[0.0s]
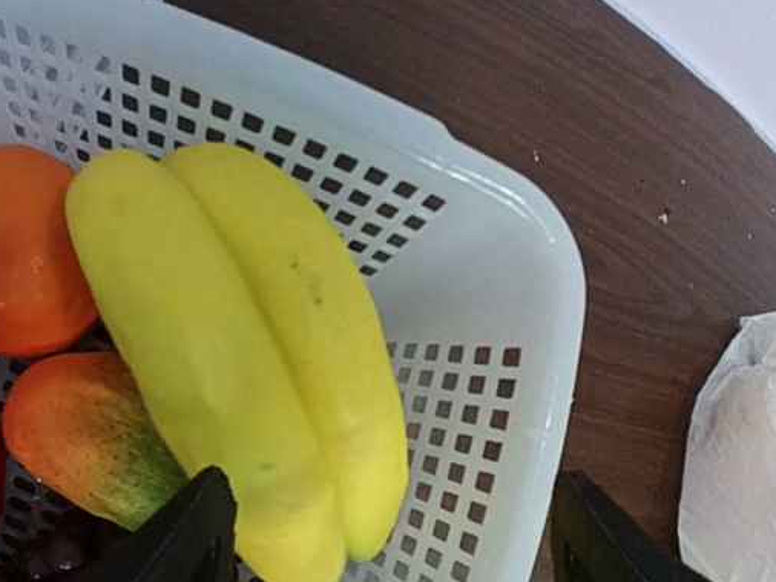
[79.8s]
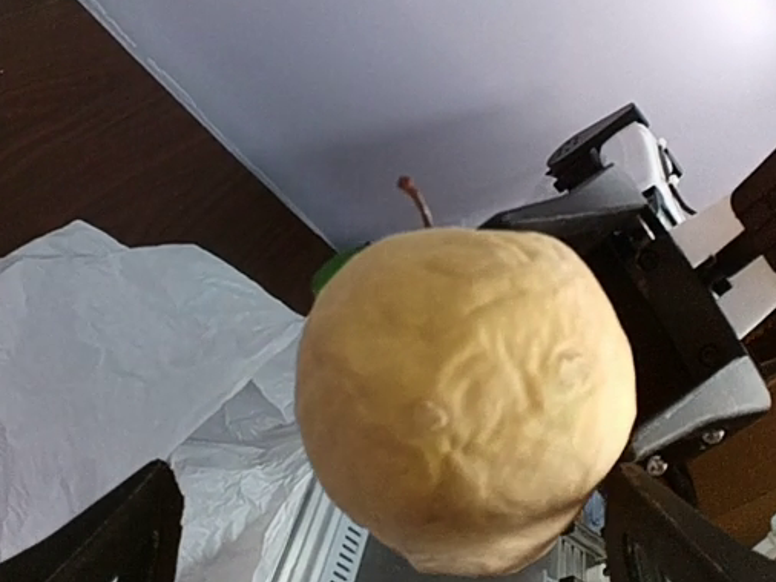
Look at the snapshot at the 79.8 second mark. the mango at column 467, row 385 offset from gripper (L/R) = Right: 11 millimeters.
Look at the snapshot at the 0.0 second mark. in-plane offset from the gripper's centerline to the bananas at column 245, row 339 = Left: 36 millimeters, up: 14 millimeters.
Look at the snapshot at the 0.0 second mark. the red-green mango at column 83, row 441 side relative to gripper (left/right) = Left.
